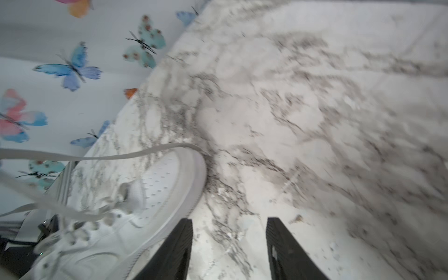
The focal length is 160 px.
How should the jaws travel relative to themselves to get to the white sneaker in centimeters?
left by 14.0 centimeters / down by 9.0 centimeters / forward by 3.7 centimeters
